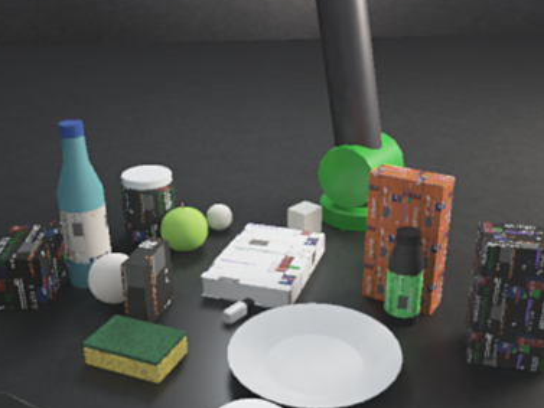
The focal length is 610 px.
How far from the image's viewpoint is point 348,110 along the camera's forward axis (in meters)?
0.994

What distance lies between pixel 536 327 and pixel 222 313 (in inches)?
14.58

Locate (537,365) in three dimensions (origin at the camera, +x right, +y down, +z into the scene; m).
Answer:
(0.299, 0.182, 0.683)

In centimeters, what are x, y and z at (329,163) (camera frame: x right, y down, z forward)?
(9.7, -6.7, 102.5)

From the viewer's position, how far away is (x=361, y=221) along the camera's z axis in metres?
1.022

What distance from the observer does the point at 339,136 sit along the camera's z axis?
3.341 feet

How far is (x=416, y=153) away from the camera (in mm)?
1434

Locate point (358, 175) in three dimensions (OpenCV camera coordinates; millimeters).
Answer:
(142, -46, 1000)

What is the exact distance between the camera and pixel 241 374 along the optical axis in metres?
0.657

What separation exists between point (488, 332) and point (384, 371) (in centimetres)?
12.6

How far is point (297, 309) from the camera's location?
776 millimetres

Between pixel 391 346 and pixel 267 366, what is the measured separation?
0.472 feet

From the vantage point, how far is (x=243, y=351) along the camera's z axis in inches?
27.66

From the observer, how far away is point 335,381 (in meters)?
0.668

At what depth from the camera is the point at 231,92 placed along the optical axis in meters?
2.060
